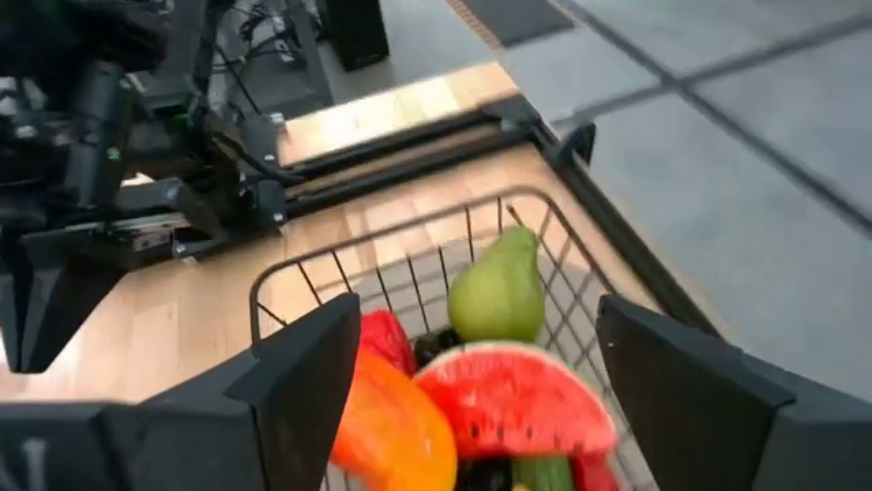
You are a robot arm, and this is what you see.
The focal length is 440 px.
[request] If I'm looking through this camera, how far away is the green pear in mm? Tell me briefly.
[reply] Maybe 309 mm.
[request] From the wrist cam's point of view, where is the watermelon slice relative to the gripper's aim, horizontally and vertically in mm? Answer in a sentence.
[reply] It needs 41 mm to the right and 119 mm down.
[request] To have my jaws aim straight at the orange-red mango, which way in my camera view: up or down? Tell me briefly.
[reply] Down, in the camera frame.
[request] Say the depth of the orange-red mango. Measure in mm. Tell me briefly.
[reply] Approximately 240 mm.
[request] To center the gripper on the orange-red mango, go left or right? Tell me briefly.
[reply] Left, as far as I can tell.
